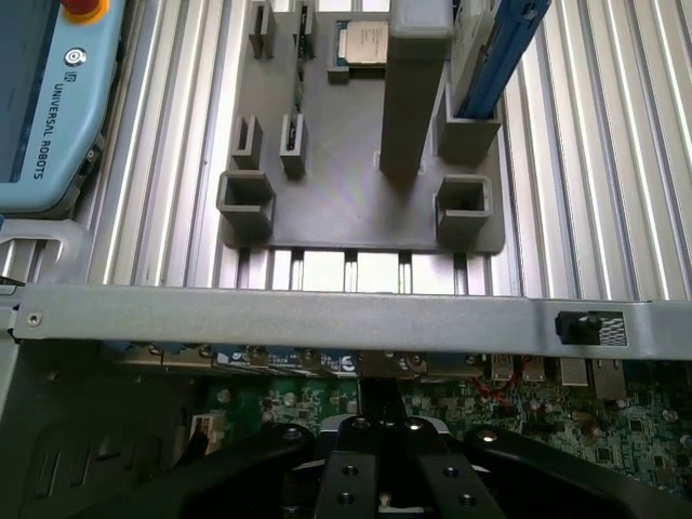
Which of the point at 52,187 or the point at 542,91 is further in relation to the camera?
the point at 542,91

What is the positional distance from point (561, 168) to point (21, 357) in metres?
0.350

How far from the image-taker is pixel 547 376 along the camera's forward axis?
249mm

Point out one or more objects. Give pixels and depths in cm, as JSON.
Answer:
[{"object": "cpu chip", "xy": [361, 45], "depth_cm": 34.6}, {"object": "grey parts fixture", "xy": [357, 184], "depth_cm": 32.4}]

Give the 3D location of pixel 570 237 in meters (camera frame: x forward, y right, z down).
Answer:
(0.312, 0.166, -0.020)

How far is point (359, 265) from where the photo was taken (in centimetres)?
31.1

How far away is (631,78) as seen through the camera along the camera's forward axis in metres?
0.351

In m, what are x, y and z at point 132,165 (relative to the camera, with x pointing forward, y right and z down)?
(0.343, -0.173, -0.080)

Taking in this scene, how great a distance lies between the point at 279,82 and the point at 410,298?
0.285 m

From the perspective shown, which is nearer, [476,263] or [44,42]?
[476,263]

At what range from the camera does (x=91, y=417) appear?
0.544ft

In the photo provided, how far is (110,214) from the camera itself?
12.97 inches

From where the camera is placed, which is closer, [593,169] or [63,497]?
[63,497]

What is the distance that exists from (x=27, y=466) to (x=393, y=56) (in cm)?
22.2

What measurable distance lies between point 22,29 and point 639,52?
511 mm

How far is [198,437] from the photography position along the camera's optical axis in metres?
0.217

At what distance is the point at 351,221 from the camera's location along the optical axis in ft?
1.037

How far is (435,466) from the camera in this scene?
0.286 feet
